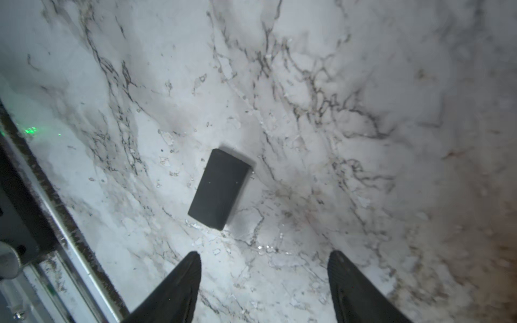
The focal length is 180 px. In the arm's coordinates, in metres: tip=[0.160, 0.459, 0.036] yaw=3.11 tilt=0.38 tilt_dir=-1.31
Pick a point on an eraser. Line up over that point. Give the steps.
Eraser: pixel (219, 188)
Spot straight below the gripper: (265, 236)
Gap right in the image ≈ -0.027 m
Gap up in the image ≈ 0.032 m
Image right, in the arm's axes = (cos(yaw), sin(yaw)) = (cos(3.11), sin(3.11)) = (-1.000, 0.032)
Image up, in the arm's axes = (-sin(yaw), cos(yaw)) = (-0.032, -1.000)
Move = gap right · image right + gap up · image up = -0.027 · (-1.000, 0.032) + 0.032 · (-0.032, -1.000) = (0.026, -0.033) m
Goal = tip + move = (0.160, 0.459) + (0.026, -0.033) = (0.186, 0.426) m
Length of the move = √(0.026² + (-0.033)²) = 0.042 m
Lined up to begin with (within 0.02 m)? 0.042 ≥ 0.02, so no
